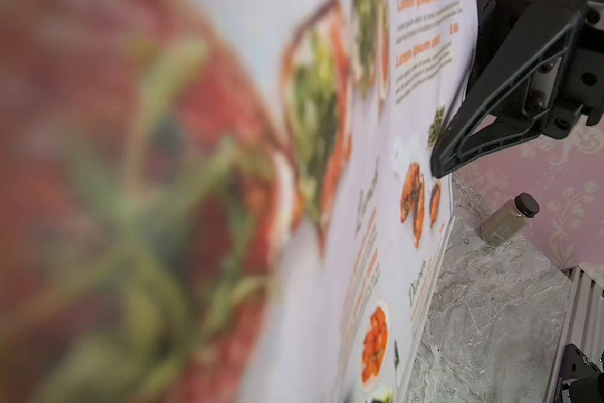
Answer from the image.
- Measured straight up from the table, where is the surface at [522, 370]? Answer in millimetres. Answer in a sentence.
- The surface at [522, 370] is 0 millimeters above the table.
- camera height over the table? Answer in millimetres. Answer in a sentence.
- The lens's height over the table is 427 millimeters.
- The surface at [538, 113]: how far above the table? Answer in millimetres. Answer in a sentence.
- Relative to the table, the height of the surface at [538, 113] is 361 millimeters.
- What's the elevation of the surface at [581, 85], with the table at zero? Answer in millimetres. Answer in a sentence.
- The surface at [581, 85] is 377 millimeters above the table.
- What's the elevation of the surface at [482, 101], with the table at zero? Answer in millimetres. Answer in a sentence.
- The surface at [482, 101] is 364 millimeters above the table.
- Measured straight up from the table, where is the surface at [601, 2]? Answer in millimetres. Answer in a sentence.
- The surface at [601, 2] is 407 millimeters above the table.
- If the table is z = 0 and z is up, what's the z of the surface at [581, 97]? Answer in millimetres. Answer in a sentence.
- Relative to the table, the height of the surface at [581, 97] is 373 millimeters.
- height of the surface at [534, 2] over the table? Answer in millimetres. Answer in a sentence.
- The surface at [534, 2] is 395 millimeters above the table.
